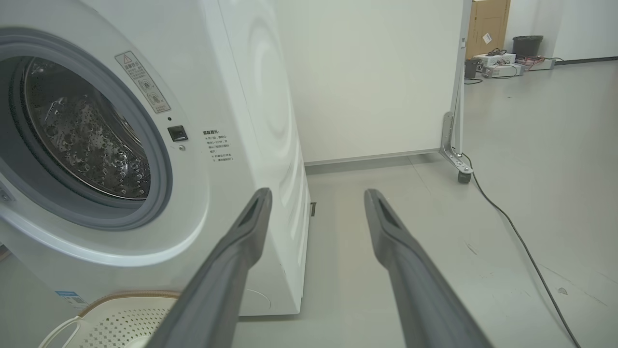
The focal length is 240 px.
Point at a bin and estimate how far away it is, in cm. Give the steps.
Position in the image: (526, 46)
Edge pixels: (512, 48), (539, 46)
Span in the image = √((539 - 512)² + (48 - 46)²) = 27 px
Real span ≈ 29.2 cm
Distance from the camera = focal length · real span / span in the image = 240 · 29.2 / 27 = 259.6 cm
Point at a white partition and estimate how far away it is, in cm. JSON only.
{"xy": [376, 77], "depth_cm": 83.8}
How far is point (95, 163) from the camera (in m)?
0.528
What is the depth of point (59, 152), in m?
0.475
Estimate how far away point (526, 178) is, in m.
0.861
